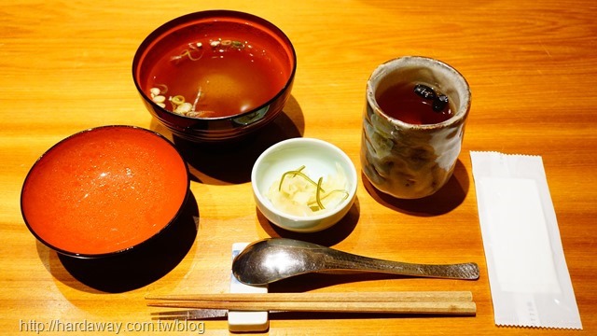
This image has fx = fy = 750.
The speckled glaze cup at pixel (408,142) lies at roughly 20.0 inches from the camera.
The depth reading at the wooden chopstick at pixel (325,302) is 19.8 inches.
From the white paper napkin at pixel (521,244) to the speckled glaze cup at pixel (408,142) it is 4.7 inches.
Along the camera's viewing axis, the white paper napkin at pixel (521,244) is 21.4 inches out.
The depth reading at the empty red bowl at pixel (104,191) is 22.1 inches.
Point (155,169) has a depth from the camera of 22.4 inches.
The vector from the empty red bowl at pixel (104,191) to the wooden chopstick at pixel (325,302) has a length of 7.4 inches.
